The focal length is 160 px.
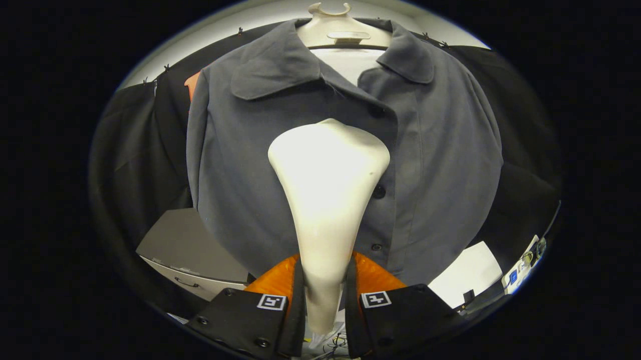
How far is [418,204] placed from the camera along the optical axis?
0.177 m

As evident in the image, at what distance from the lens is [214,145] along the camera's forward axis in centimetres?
14.9

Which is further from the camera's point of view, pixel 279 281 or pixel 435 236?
pixel 435 236

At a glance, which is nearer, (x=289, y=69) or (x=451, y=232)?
(x=289, y=69)

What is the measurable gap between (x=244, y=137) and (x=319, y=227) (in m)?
0.127

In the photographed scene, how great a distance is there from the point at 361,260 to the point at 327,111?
0.509ft

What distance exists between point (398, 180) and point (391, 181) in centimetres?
1.2

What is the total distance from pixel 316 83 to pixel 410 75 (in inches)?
4.54

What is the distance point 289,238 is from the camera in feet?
0.586

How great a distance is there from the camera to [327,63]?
0.128 m

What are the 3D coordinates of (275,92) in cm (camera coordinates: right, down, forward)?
(-5.0, -10.5, 13.3)

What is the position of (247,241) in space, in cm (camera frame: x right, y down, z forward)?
(-10.0, 8.7, 17.8)

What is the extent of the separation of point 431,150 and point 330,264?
17.5 cm

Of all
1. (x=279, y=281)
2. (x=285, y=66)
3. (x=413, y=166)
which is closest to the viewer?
(x=279, y=281)

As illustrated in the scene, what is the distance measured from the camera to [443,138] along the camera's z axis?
0.154 metres

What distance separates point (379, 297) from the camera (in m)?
0.057

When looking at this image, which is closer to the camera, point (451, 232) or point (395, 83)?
point (395, 83)

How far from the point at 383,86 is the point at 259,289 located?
0.231 metres

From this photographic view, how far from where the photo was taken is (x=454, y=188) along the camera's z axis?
173mm

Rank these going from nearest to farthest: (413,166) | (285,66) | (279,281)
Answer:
(279,281) → (285,66) → (413,166)

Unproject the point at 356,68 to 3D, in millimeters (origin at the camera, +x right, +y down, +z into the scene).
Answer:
(34, -145, 129)

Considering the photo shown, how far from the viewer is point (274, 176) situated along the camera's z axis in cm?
15.8

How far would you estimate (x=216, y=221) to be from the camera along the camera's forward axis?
0.159 m
